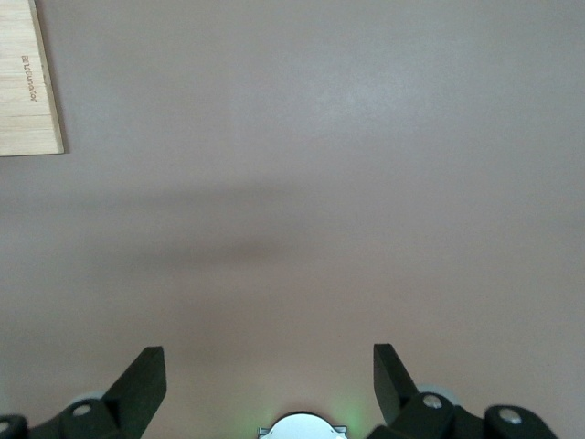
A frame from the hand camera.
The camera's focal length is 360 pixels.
1. Camera distance of pixel (440, 114)?
A) 23.2 inches
B) 49.2 inches
A) 23.2 inches
2. please estimate depth for pixel (523, 155)
A) 13.3 inches
B) 23.8 inches
B) 23.8 inches
3. From this vantage point, how far off is pixel (15, 313)?
A) 6.1 inches
B) 27.1 inches
C) 12.9 inches
B) 27.1 inches
4. What is the depth value of pixel (404, 176)?
A) 41.5 inches
B) 24.2 inches
B) 24.2 inches
5. what depth is pixel (273, 90) at
A) 43.4 inches
B) 23.1 inches
B) 23.1 inches
6. Report the depth value at pixel (559, 191).
A) 34.1 inches
B) 24.3 inches
B) 24.3 inches
